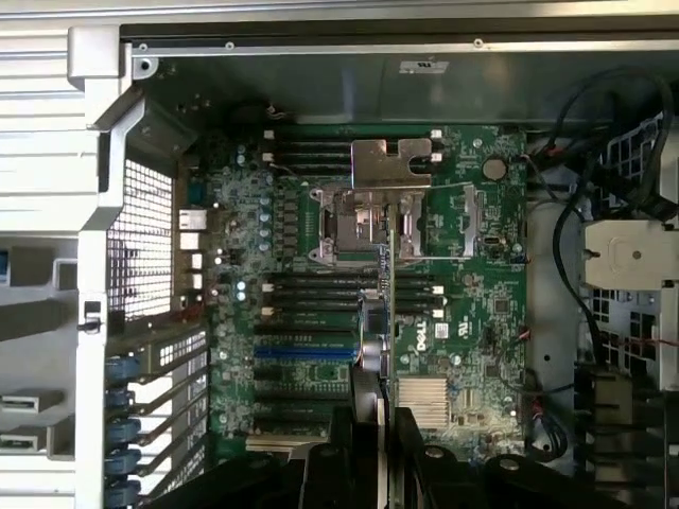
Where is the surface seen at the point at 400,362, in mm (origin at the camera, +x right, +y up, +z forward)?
(56, -93, 379)

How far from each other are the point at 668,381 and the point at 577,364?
5.7 centimetres

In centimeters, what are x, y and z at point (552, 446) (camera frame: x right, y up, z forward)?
(19.1, -16.7, 36.9)

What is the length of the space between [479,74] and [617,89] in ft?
0.35

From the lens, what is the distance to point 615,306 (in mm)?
342

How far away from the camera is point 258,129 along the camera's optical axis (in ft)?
1.26

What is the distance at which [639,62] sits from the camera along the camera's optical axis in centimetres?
24.8

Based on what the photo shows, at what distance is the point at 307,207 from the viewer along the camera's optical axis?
0.38 meters

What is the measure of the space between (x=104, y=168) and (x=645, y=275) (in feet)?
1.20

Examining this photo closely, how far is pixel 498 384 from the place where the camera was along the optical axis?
374 millimetres

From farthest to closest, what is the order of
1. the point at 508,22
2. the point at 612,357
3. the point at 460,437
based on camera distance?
the point at 460,437 → the point at 612,357 → the point at 508,22

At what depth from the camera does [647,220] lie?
299 millimetres

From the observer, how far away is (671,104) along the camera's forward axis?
27.6 centimetres

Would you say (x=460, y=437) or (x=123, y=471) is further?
(x=460, y=437)

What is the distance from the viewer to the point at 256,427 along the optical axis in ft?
1.25

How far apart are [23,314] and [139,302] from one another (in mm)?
163

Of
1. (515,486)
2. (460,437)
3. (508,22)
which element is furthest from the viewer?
(460,437)

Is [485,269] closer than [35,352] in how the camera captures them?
Yes

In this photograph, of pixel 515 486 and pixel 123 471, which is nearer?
pixel 515 486

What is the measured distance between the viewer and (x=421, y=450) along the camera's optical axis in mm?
102

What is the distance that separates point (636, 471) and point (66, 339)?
19.75 inches

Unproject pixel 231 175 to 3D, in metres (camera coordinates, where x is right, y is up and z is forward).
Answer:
(-0.099, 0.078, 0.387)

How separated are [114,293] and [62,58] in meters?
0.31
